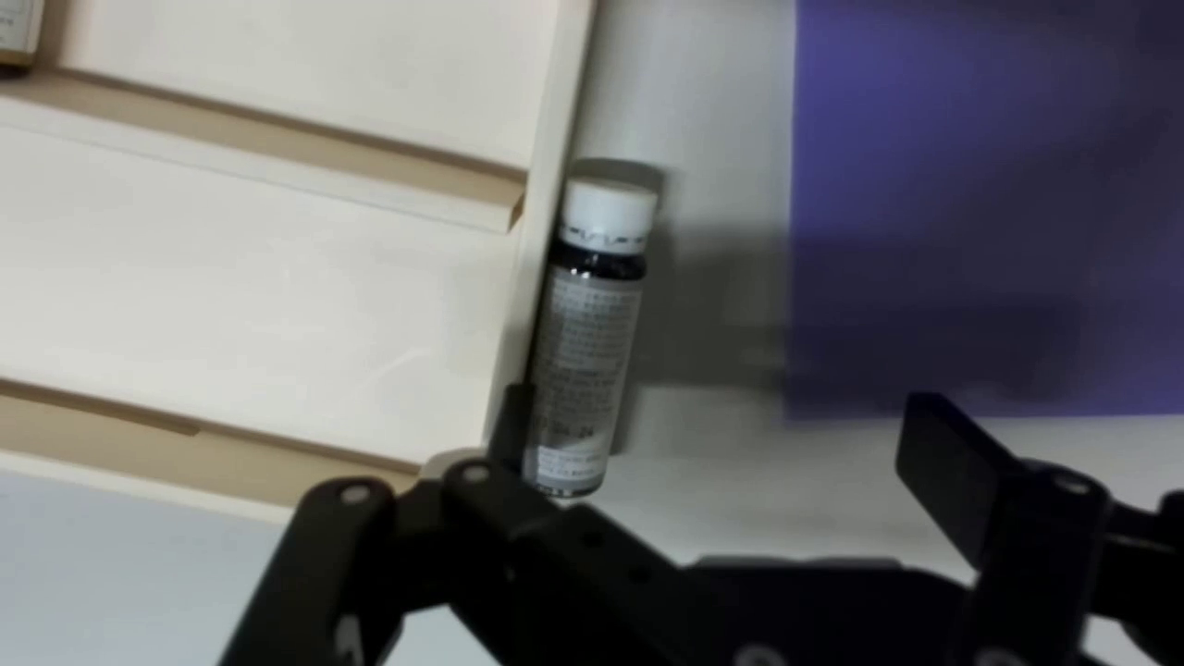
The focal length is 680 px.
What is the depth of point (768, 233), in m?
0.168
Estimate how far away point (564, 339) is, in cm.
15.9
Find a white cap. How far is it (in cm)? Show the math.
Pixel: (610, 206)
Edges: (562, 209), (652, 224)
Size in the image = √((652 - 562)² + (224 - 209)²) = 91 px
Actual size ≈ 2.1 cm
Depth = focal length · actual size / size in the image = 680 · 2.1 / 91 = 15.7 cm
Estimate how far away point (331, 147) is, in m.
0.159
